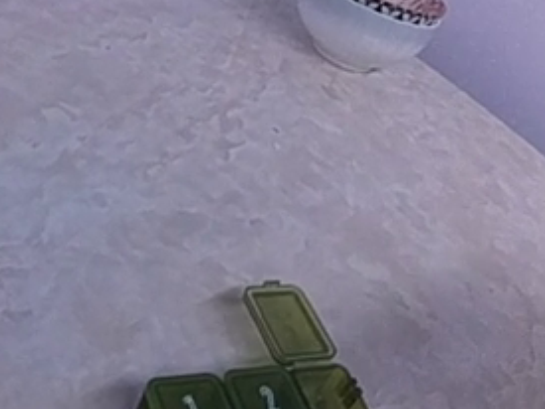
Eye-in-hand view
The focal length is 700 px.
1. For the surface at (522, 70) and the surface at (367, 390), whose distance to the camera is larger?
The surface at (522, 70)
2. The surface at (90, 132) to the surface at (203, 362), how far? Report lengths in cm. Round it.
15 centimeters
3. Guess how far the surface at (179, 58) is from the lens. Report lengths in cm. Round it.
47 centimeters
